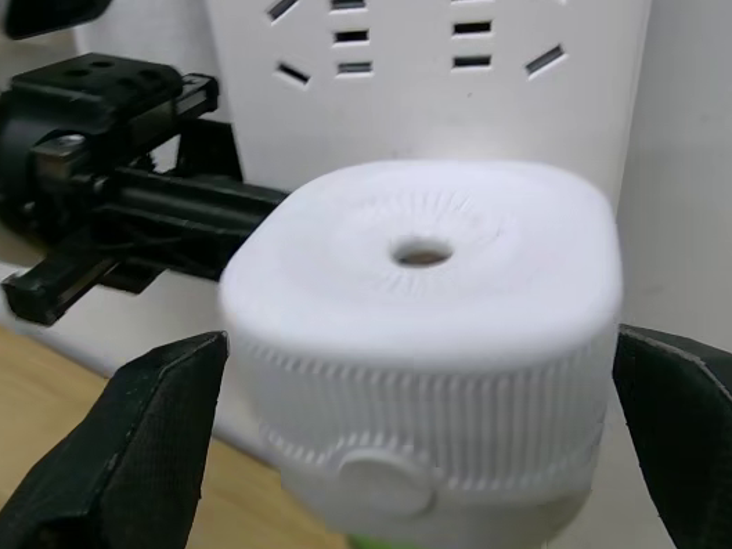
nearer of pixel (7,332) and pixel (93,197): pixel (93,197)
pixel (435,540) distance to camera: 8 centimetres
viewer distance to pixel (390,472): 8 centimetres
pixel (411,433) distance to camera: 7 centimetres
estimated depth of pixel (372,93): 12 centimetres
